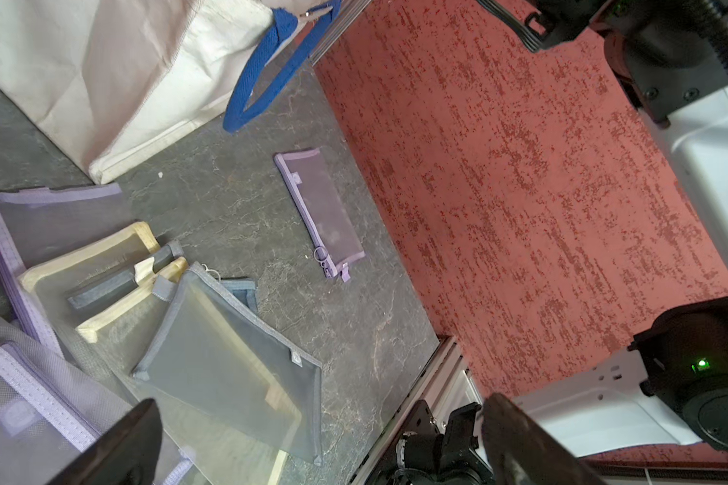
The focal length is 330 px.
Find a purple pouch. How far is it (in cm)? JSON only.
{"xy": [337, 245], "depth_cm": 57.9}
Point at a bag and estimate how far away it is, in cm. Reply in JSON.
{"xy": [125, 28], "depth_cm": 25.3}
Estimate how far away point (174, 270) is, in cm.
34.1
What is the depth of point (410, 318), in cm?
65.2
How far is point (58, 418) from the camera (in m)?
0.220
